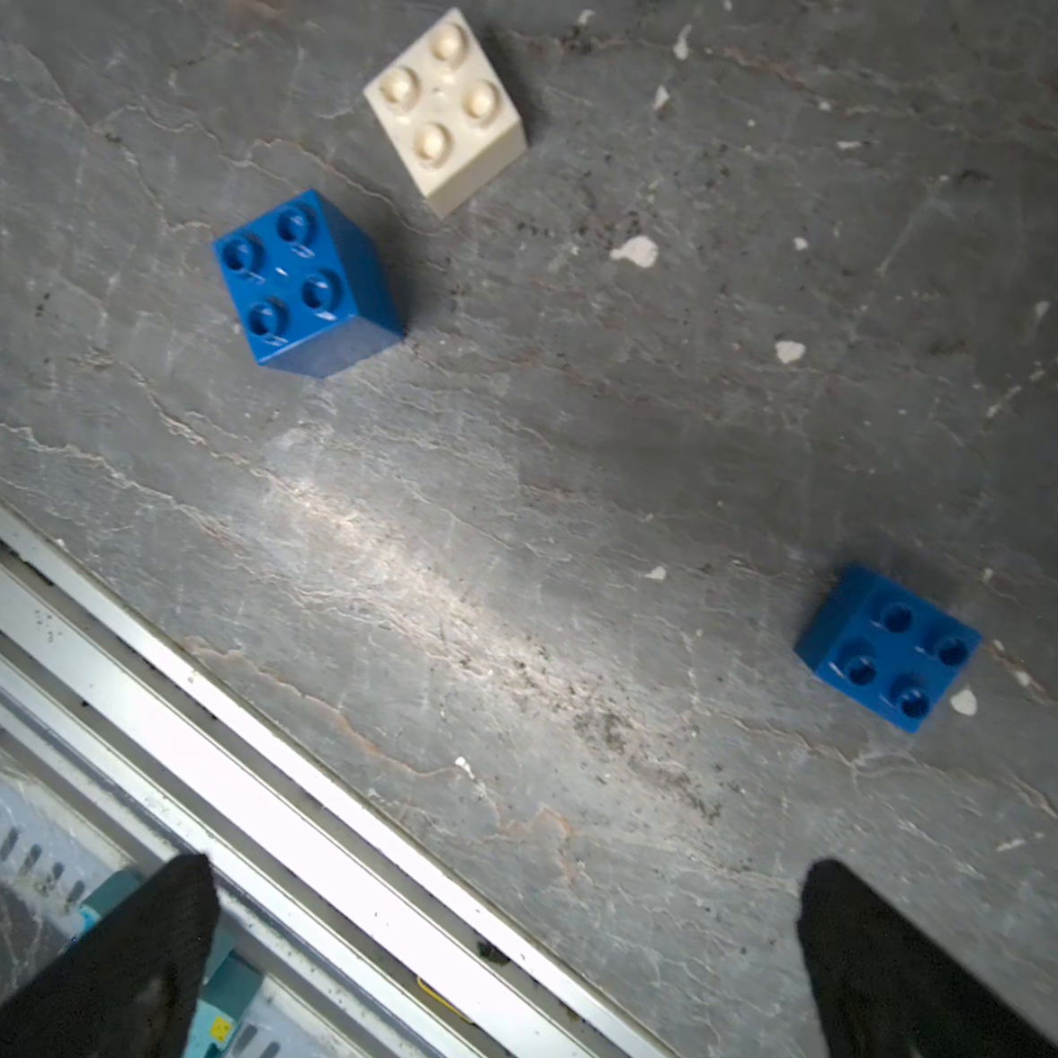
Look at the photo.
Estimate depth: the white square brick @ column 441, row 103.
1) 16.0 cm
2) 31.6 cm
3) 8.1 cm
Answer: 1
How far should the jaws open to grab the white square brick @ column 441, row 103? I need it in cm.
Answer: 3.1 cm
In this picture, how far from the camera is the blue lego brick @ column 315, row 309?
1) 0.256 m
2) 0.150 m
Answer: 2
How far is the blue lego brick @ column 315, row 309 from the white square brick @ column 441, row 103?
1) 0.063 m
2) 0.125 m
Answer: 1
